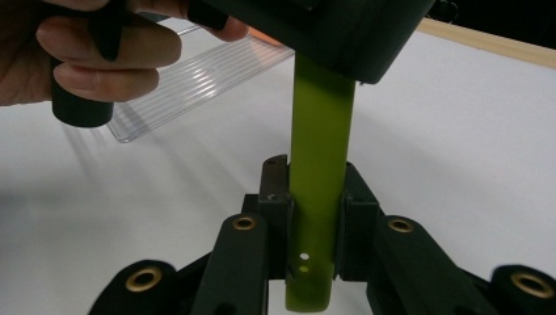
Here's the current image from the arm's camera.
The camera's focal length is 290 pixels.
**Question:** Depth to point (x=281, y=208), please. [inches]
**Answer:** 2.9

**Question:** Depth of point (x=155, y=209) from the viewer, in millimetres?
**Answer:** 205

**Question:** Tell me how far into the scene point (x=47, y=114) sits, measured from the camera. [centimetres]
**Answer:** 30.0

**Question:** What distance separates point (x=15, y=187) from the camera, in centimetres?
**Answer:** 23.2

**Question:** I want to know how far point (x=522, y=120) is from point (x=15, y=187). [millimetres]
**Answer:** 426

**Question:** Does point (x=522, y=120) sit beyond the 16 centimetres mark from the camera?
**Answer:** yes

